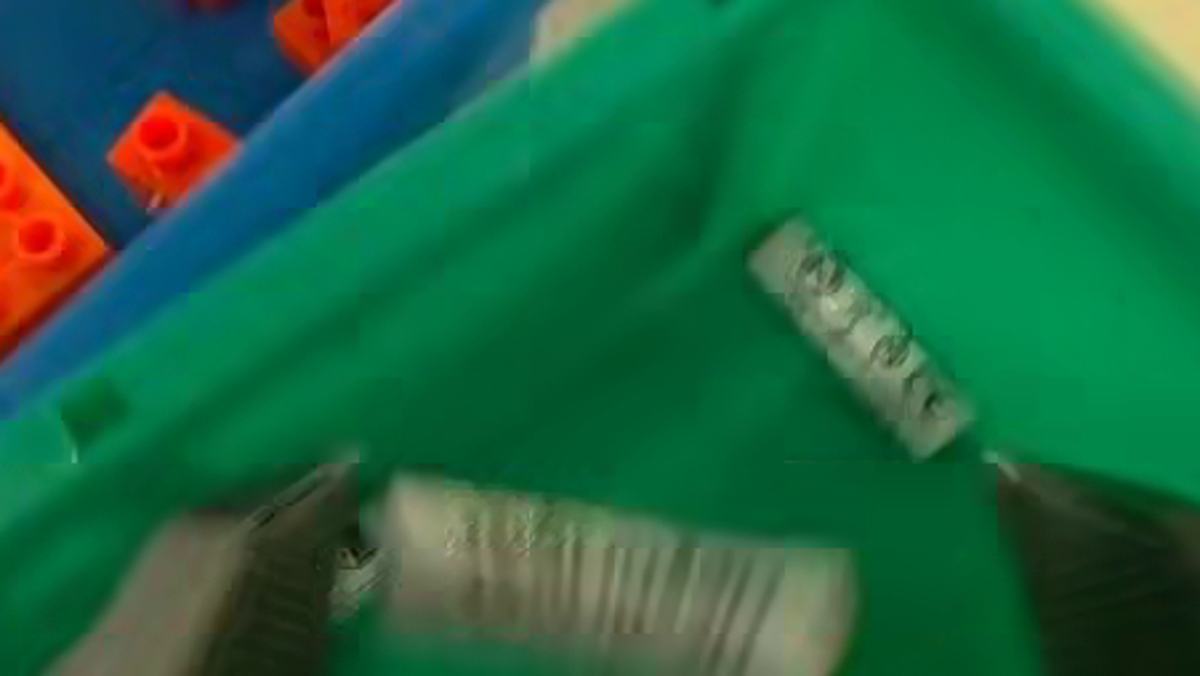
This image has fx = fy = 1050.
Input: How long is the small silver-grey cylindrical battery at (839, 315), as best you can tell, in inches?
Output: 2.0 inches.
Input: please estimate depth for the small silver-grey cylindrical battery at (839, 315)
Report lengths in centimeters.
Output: 19.5 centimeters.
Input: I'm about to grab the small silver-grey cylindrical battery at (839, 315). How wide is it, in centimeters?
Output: 1.4 centimeters.
